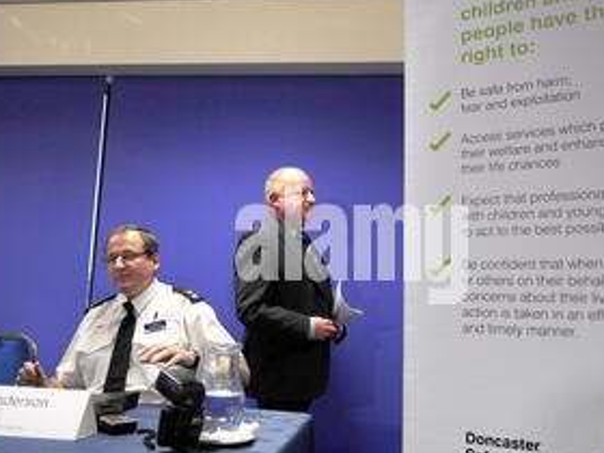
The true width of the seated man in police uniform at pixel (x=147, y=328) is 1.8 feet.
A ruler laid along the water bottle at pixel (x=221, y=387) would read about 0.7 feet.
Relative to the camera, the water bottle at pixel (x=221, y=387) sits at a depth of 4.5 feet.
